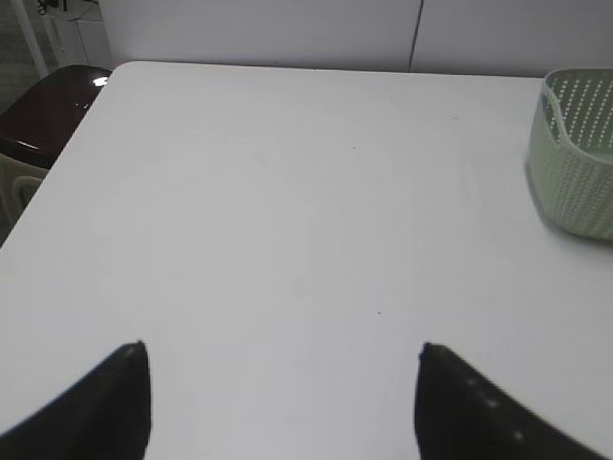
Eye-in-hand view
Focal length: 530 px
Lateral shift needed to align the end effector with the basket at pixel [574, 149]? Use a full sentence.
Taken left-right from the claw, the basket at pixel [574, 149] is located 23.1 centimeters to the right.
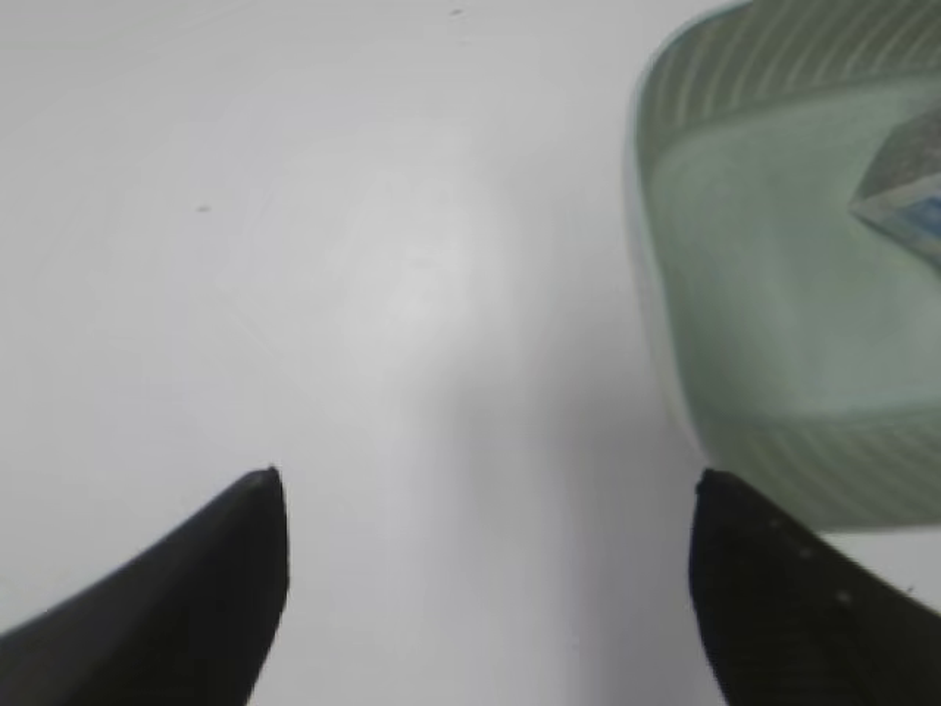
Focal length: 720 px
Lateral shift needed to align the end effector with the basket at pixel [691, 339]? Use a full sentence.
Taken left-right from the claw, the basket at pixel [691, 339] is located 8.3 centimeters to the right.
